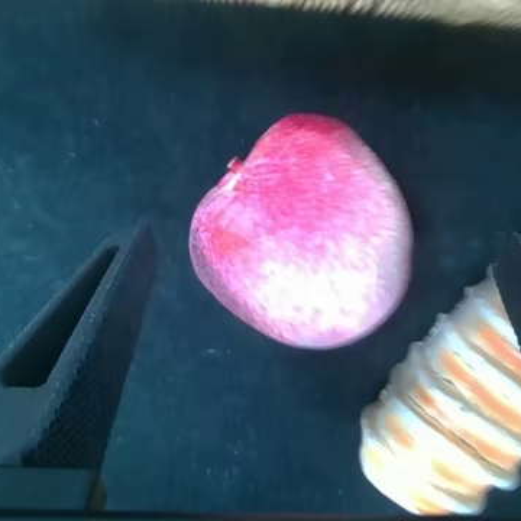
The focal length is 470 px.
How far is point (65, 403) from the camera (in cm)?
7.5
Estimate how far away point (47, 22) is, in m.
0.164
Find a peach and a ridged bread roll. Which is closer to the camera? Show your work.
Peach: at (304, 230), depth ≈ 12.1 cm
Ridged bread roll: at (510, 391), depth ≈ 16.0 cm
Comparison: 12.1 < 16.0
Answer: peach
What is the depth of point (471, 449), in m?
0.170
